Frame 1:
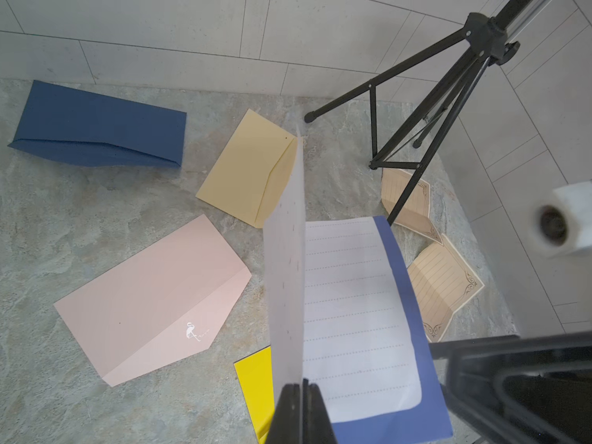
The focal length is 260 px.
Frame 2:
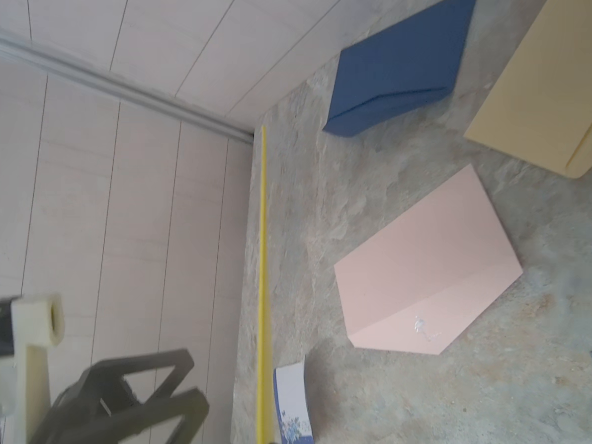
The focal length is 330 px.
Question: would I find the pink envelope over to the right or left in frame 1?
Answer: Left

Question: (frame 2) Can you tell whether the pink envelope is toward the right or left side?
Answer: Right

